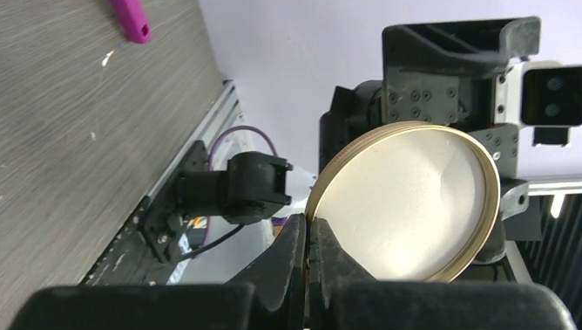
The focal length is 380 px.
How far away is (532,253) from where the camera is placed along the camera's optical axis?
3883mm

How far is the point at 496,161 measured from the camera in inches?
9.98

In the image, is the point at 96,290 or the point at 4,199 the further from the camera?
the point at 4,199

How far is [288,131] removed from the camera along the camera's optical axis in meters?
0.810

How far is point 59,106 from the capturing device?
0.346m

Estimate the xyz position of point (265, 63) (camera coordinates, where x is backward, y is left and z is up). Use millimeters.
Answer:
(-723, 48, 192)

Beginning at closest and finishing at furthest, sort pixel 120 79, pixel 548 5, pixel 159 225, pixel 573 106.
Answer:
pixel 573 106 → pixel 120 79 → pixel 159 225 → pixel 548 5

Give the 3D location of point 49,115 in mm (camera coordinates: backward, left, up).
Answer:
(-335, 208, 42)

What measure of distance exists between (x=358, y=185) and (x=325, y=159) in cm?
22.9

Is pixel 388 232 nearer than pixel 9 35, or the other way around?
pixel 388 232

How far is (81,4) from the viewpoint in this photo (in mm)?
382

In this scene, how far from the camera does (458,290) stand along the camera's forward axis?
0.033 metres

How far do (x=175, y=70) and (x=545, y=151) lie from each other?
0.725 m

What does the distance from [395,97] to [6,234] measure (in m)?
0.297

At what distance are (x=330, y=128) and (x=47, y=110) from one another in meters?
0.252

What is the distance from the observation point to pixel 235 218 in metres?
0.480

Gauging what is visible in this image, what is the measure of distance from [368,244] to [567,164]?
0.806 m

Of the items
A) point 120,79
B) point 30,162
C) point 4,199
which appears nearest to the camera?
point 4,199

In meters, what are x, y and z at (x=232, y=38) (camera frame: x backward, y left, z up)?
(-0.703, 0.107, 0.231)

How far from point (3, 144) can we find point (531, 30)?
0.374 m

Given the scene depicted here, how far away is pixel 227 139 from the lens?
0.719 meters

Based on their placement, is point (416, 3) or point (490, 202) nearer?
point (490, 202)

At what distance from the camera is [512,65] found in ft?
0.827
